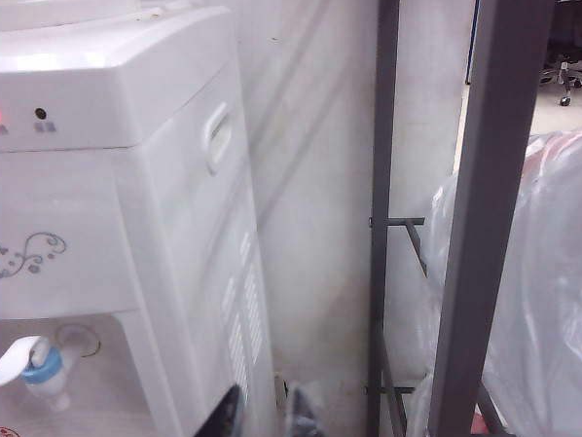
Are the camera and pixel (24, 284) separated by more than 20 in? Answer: nope
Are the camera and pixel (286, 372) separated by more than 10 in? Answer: yep
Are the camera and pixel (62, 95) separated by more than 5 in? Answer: yep
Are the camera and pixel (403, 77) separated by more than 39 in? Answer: nope
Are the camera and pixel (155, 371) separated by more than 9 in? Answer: yep
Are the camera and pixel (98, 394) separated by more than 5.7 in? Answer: yep
